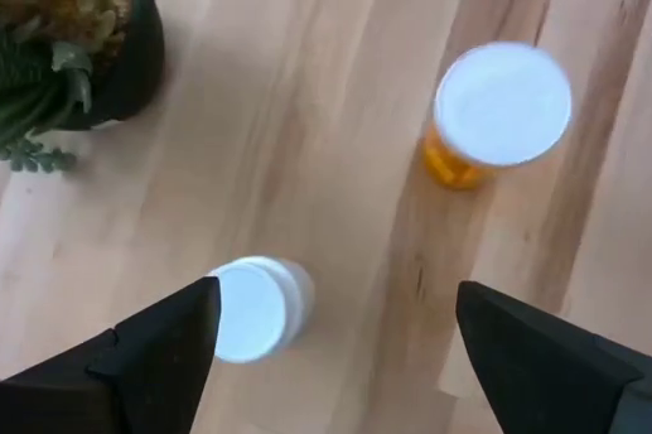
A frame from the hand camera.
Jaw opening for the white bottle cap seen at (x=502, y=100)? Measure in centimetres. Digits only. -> 4.5
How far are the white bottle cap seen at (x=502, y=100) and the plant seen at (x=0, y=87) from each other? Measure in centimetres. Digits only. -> 17.8
